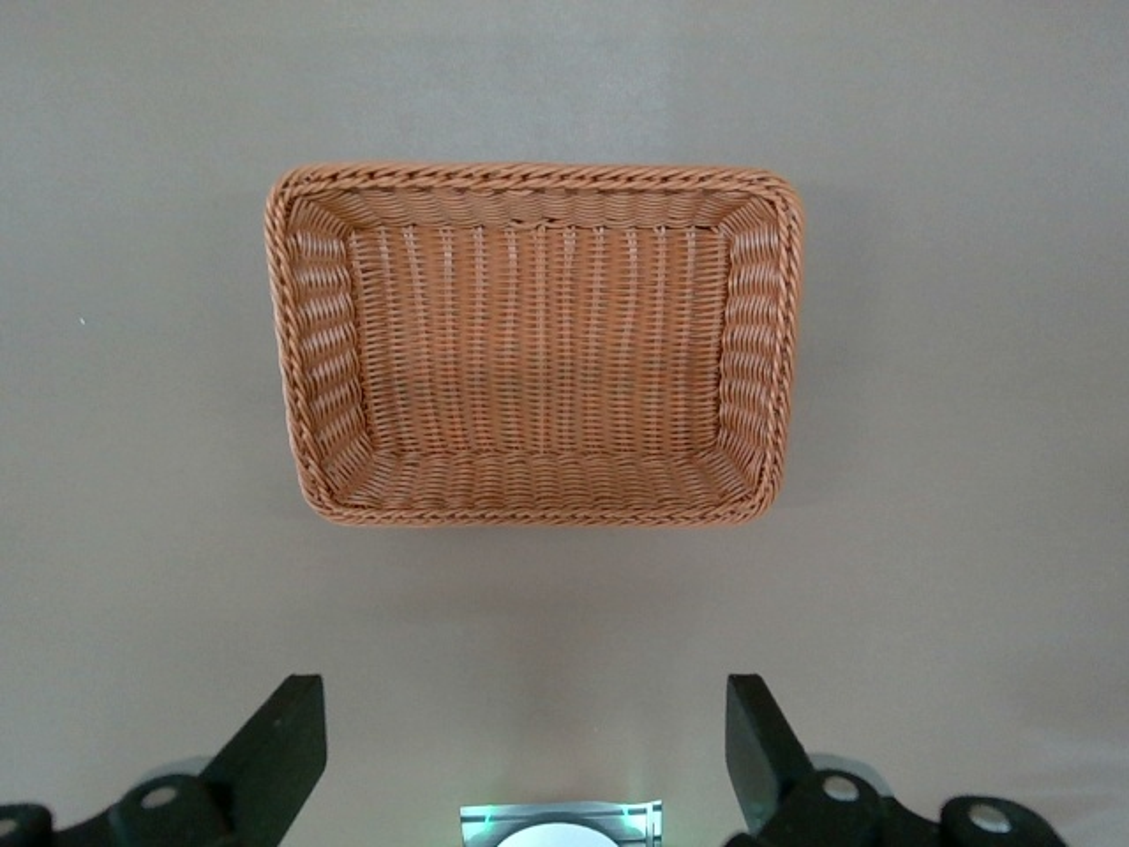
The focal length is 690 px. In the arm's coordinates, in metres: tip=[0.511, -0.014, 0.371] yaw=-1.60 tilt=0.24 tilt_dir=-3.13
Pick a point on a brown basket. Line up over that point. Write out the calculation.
Brown basket: pixel (519, 343)
Going straight down, the gripper lands at: (550, 354)
Error right in the picture ≈ -0.022 m
Error up in the picture ≈ 0.008 m
Picture right, in the arm's axes = (cos(yaw), sin(yaw)) = (cos(-1.60), sin(-1.60)) = (-0.029, -1.000)
Picture up, in the arm's axes = (-sin(yaw), cos(yaw)) = (1.000, -0.029)
Move = error right * picture right + error up * picture up = -0.022 * (-0.029, -1.000) + 0.008 * (1.000, -0.029) = (0.009, 0.022) m
New position = tip + move = (0.511, -0.014) + (0.009, 0.022) = (0.520, 0.008) m
Distance to move = sqrt(0.009^2 + 0.022^2) = 0.024 m
Already lined up (within 0.02 m)? 0.024 >= 0.02, so no
